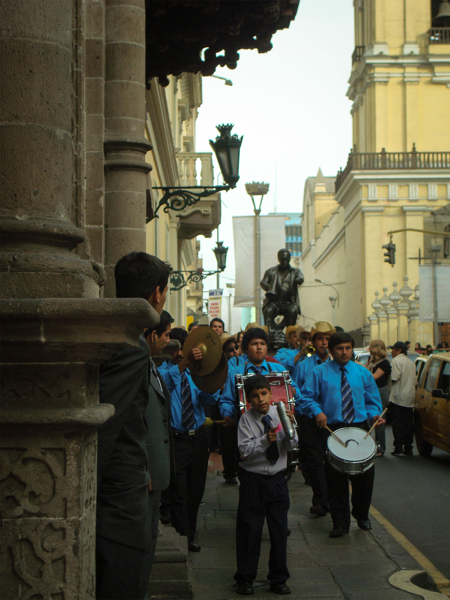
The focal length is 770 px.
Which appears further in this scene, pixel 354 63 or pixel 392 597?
pixel 354 63

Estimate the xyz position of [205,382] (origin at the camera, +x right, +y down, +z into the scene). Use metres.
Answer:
(-0.15, 0.67, 6.27)

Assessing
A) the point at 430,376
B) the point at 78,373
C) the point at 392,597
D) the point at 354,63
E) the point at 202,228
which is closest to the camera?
the point at 78,373

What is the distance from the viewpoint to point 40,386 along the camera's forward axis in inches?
101

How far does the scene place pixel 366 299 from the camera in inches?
1978

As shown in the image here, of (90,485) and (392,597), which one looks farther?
(392,597)

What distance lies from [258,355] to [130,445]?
4715 millimetres

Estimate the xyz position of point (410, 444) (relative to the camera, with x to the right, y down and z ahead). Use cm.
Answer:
(330, 256, 1372)

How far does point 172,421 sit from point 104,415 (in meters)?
3.92

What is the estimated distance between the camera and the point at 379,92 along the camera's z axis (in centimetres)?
5081

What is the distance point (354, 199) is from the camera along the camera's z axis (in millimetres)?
53750

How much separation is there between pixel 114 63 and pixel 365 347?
24155 mm

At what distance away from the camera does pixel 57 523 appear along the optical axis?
8.30 feet

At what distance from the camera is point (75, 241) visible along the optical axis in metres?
2.83

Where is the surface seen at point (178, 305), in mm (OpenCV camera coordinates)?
(-1453, 164, 24031)

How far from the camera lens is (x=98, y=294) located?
3.12 meters

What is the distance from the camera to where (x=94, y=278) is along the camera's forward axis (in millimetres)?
2873

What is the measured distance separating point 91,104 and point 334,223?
64441mm

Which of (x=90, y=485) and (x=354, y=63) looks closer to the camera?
(x=90, y=485)

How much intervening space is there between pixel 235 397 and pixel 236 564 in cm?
150

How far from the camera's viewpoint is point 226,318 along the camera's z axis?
71562 millimetres

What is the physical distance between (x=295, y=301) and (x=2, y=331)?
38.4ft

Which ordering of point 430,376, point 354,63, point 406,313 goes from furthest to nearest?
point 354,63
point 406,313
point 430,376
